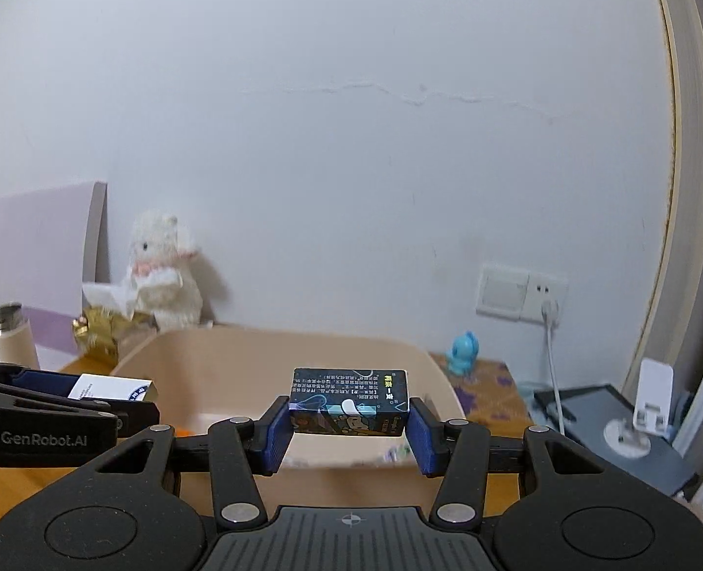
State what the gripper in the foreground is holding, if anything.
It is holding a small, dark, rectangular box with printed text and colourful artwork between its two jaws.
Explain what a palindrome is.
A palindrome is a word or phrase that reads the same forwards and backwards, such as "level".
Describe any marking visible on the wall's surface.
A thin, jagged, roughly horizontal crack runs across the upper part of the pale wall.
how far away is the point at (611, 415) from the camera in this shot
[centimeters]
roughly 48.6 centimeters
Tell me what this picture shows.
A black two-jawed gripper is in front of a beige tub on a table, with a white plush toy, a small blue figurine and a wall socket with a white cable in the background.
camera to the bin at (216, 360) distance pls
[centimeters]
roughly 36.6 centimeters
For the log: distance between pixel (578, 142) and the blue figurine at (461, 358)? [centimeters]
roughly 42.1 centimeters
